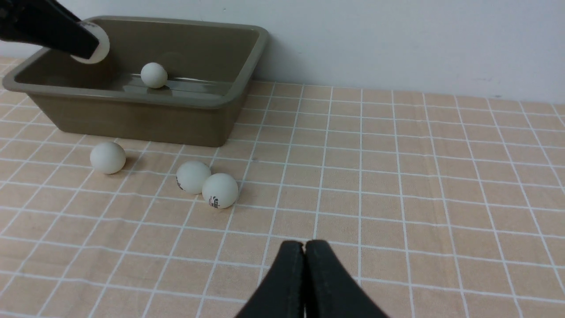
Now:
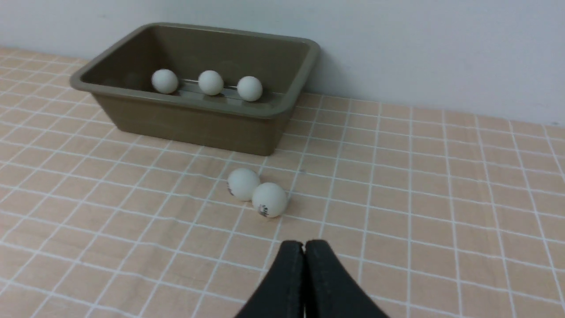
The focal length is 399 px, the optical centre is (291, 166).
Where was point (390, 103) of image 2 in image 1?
[340, 86]
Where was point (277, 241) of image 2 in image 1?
[230, 231]
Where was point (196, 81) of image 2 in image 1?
[138, 74]
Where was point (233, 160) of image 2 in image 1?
[183, 154]
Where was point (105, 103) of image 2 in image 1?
[44, 104]
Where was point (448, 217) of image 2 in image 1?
[397, 192]
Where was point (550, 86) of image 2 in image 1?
[490, 58]
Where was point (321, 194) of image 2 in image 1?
[273, 180]
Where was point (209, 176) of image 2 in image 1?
[157, 172]
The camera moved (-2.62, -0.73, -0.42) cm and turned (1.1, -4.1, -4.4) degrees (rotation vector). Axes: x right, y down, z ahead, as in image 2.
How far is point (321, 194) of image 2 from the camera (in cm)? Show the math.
Same point in image 1: (273, 180)
Lens distortion: small
Without the rotation = (273, 180) rotated by (-1.1, 4.1, 4.4) degrees = (300, 187)
Shift in x = 300 - 321 = -21 px
Pixels from centre = 300 - 291 = 9 px
Depth = (focal length * move right - pixels from centre * move ahead) / shift = (399 * (-2.62) - 9 * (-0.42)) / (-21) = (-1045.38 - (-3.78)) / (-21) = -1041.6 / (-21) = 49.6 cm
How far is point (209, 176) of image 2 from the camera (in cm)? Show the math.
Same point in image 1: (157, 172)
Lens distortion: small
Without the rotation = (157, 172) rotated by (-1.1, 4.1, 4.4) degrees = (188, 170)
Shift in x = 188 - 209 = -21 px
Pixels from centre = 188 - 291 = -103 px
Depth = (focal length * move right - pixels from centre * move ahead) / shift = (399 * (-2.62) - (-103) * (-0.42)) / (-21) = (-1045.38 - 43.26) / (-21) = -1088.64 / (-21) = 51.8 cm
